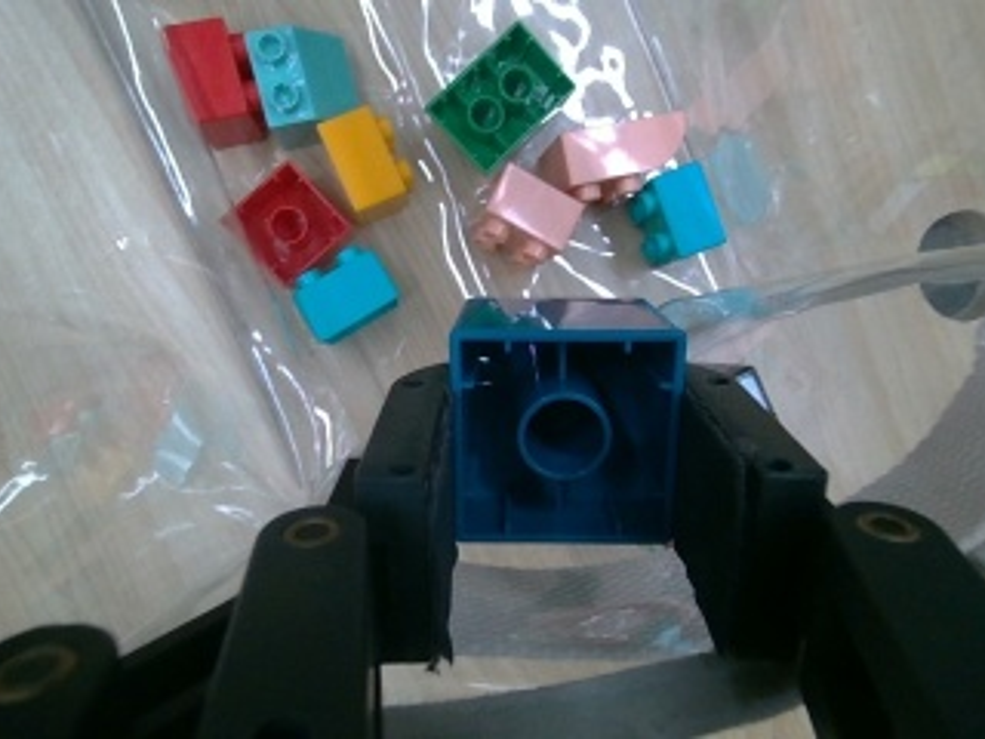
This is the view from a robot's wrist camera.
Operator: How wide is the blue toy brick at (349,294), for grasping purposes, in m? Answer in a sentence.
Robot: The span of the blue toy brick at (349,294) from edge to edge is 0.030 m.
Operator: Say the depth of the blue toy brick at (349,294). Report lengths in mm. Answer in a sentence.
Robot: From the lens, the blue toy brick at (349,294) is about 228 mm away.
